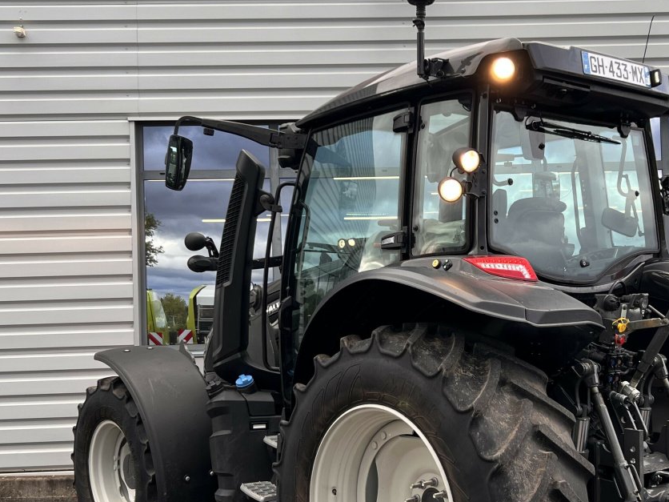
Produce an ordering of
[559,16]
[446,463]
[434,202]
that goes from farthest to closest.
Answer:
[559,16] → [434,202] → [446,463]

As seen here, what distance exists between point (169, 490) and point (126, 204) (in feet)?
9.66

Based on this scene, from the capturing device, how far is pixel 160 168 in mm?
6529

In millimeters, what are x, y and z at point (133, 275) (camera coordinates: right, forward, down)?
(-1505, 6261, 194)

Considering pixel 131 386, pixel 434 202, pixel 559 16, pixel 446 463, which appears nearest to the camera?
pixel 446 463

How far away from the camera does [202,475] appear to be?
397cm

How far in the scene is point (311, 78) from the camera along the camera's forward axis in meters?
6.31

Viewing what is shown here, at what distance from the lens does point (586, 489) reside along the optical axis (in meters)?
2.55

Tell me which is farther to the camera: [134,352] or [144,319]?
[144,319]

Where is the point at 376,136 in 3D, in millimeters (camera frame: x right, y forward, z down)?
(186, 3456, -489)

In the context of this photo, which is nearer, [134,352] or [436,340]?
[436,340]

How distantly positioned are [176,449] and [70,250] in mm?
2798

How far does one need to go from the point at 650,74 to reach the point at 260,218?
2.12 metres

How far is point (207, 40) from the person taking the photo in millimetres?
6343

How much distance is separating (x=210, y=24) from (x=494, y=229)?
4.13 metres

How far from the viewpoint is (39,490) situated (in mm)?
5610

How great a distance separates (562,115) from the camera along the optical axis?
3.13 meters

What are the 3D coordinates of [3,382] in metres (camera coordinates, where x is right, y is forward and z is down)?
(-2.44, 6.22, 0.98)

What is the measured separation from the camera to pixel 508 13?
6.20 meters

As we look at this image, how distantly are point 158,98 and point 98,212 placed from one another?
0.99 metres

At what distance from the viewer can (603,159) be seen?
3243mm

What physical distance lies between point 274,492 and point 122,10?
4281 mm

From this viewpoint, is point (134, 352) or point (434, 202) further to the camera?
point (134, 352)
